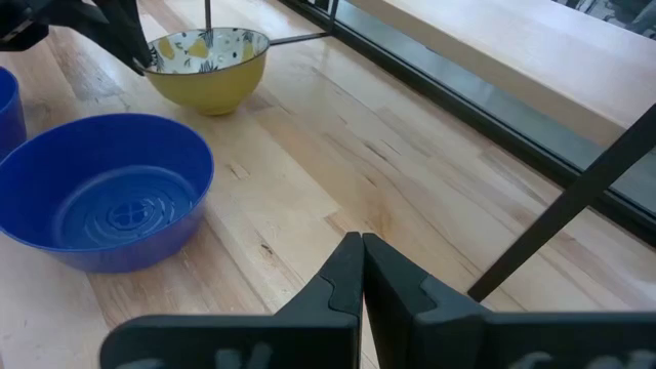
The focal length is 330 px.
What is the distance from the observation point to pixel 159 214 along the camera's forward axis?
0.791ft

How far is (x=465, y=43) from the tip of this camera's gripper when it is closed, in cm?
13.0

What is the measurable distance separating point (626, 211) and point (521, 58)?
242 millimetres

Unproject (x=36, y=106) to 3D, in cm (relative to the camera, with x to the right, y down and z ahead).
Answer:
(-26.6, -7.4, 30.0)

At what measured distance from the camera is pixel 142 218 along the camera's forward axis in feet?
0.774

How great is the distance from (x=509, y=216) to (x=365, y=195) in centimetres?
13.5

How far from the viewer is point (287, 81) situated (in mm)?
404

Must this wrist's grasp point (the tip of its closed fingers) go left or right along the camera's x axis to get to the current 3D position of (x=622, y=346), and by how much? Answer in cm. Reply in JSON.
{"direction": "right", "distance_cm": 2.2}

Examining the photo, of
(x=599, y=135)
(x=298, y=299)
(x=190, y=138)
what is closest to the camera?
(x=298, y=299)

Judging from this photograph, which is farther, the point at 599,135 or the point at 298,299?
the point at 599,135

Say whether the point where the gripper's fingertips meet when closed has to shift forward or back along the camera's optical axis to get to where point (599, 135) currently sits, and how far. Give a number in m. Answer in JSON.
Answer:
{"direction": "forward", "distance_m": 0.035}

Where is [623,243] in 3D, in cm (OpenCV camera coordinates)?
(26.7, 5.1, 29.9)

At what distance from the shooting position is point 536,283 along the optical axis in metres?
0.254

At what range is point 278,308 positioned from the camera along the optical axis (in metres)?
0.210

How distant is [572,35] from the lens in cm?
21.9

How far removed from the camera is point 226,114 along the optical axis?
0.335 meters

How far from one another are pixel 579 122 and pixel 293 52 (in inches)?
15.29

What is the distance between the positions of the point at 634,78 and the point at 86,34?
37.5 centimetres

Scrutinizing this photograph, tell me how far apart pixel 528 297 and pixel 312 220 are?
0.171m

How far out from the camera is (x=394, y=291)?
69mm

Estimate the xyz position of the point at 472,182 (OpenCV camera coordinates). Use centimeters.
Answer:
(14.1, -0.4, 32.7)

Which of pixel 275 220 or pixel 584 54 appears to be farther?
pixel 275 220

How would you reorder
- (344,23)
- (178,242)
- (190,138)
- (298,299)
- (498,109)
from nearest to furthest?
(298,299), (178,242), (190,138), (498,109), (344,23)

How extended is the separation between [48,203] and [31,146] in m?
0.038

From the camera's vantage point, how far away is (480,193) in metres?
0.318

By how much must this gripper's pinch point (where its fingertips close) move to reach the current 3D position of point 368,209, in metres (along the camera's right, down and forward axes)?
(0.022, 0.000, 0.171)

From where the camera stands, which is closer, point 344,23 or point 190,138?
point 190,138
